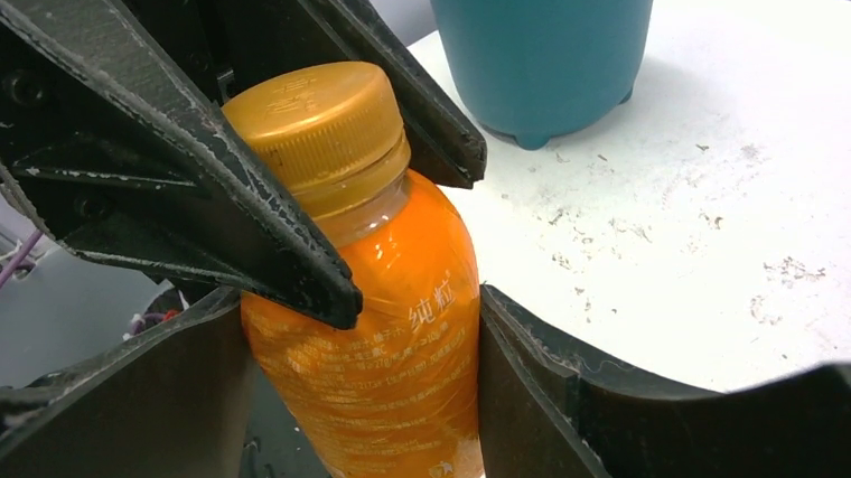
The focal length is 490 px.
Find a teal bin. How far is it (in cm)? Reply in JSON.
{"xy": [542, 21], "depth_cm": 42.1}
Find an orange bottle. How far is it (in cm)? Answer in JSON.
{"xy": [374, 382], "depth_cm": 10.4}
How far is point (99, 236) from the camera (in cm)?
11.3
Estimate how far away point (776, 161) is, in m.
0.45
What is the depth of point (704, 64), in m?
0.55
